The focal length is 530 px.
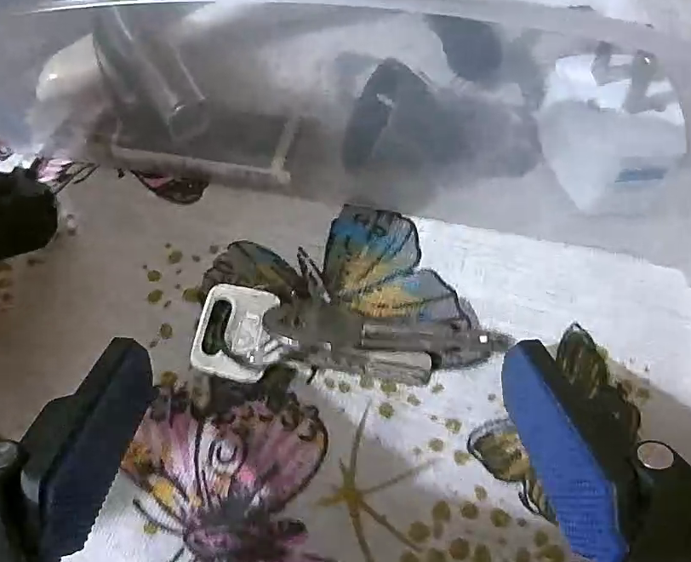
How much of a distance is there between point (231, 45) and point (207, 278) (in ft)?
0.221

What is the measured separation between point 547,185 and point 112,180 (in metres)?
0.137

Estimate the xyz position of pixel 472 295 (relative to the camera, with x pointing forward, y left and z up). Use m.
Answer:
(0.134, -0.033, -0.004)

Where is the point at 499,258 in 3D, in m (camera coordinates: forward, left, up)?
(0.138, -0.042, 0.005)

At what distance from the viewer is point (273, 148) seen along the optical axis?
0.442ft

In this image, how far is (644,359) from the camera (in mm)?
120

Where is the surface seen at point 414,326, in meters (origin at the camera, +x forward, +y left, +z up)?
(0.132, -0.017, -0.012)

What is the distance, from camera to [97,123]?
0.472 ft

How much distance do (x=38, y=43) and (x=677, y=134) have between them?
0.156m

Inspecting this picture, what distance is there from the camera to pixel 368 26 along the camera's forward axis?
0.291ft

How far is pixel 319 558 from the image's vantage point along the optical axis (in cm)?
10.8

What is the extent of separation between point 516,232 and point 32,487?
0.417ft

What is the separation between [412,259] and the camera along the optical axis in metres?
0.141

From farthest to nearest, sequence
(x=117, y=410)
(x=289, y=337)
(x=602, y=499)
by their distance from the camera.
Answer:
(x=289, y=337) > (x=117, y=410) > (x=602, y=499)

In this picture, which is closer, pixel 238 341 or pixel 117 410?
pixel 117 410

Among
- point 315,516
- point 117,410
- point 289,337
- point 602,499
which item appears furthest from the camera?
point 289,337

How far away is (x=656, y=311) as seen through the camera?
125mm

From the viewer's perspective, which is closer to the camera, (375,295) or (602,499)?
(602,499)

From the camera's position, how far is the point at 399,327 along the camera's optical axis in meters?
0.133

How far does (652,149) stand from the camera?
9.4cm

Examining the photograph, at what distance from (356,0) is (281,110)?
1.66 inches

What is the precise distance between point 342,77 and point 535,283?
7.3 centimetres

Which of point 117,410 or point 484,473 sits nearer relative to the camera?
point 117,410
